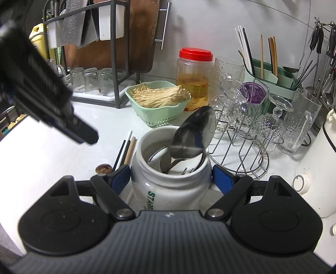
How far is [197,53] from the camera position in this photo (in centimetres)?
35.4

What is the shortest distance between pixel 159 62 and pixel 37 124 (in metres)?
0.445

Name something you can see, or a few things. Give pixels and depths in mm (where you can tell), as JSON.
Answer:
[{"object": "chopsticks", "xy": [124, 149], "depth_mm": 304}, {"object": "white appliance", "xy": [323, 160]}, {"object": "large metal spoon", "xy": [194, 134]}, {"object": "red-lidded jar", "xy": [194, 78], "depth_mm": 389}]

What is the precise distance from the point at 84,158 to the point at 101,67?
0.324m

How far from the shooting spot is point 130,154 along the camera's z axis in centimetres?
29.1

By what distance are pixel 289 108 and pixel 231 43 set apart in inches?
10.49

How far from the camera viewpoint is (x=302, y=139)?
247 millimetres

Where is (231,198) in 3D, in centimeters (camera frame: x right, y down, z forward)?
(3.0, 3.4, 6.7)

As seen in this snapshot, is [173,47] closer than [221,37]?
No

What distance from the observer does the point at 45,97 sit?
8.2cm

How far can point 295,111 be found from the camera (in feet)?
0.822

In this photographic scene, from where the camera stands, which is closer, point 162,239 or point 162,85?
point 162,239

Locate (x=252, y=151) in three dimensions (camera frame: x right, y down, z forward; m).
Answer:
(0.191, 0.049, 0.320)

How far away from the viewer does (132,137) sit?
32.8 cm

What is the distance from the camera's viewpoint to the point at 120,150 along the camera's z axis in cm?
29.8

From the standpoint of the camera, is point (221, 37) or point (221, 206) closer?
point (221, 206)

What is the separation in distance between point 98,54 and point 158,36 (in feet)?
0.683

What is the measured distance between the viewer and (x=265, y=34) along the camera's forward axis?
1.084ft
